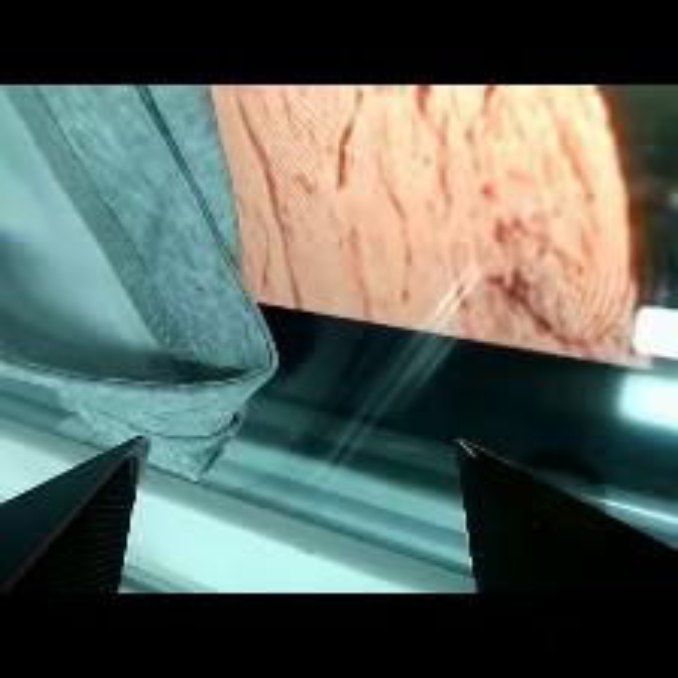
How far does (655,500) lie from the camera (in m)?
0.170

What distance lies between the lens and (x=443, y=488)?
20.3 centimetres
